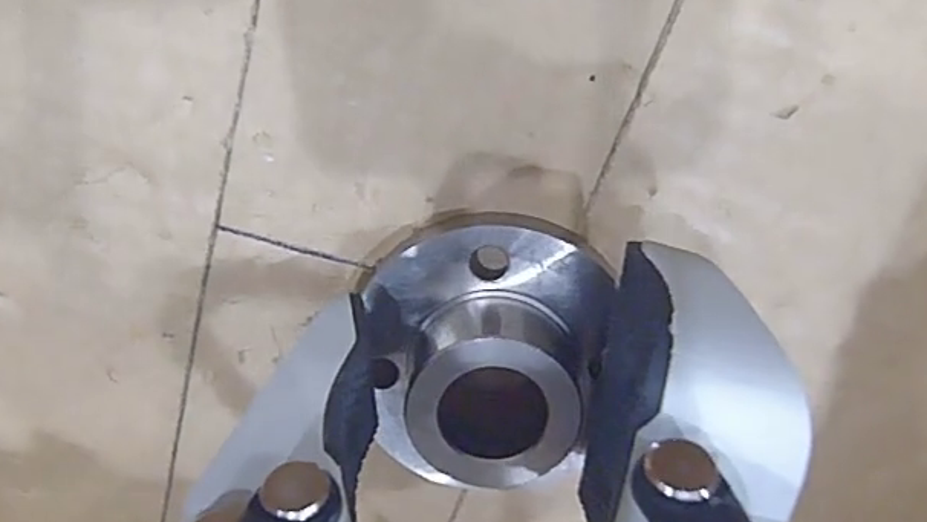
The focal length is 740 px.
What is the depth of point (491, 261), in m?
0.120
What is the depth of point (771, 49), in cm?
11.3
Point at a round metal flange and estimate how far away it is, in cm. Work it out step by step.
Location: (490, 314)
Opposite edges: (449, 485), (501, 216)
Size in the image = sqrt((501 - 449)^2 + (485 - 216)^2) = 274 px
Real size: about 4.6 cm
Distance from the camera = focal length * real size / size in the image = 740 * 4.6 / 274 = 12.4 cm
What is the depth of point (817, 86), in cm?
11.6
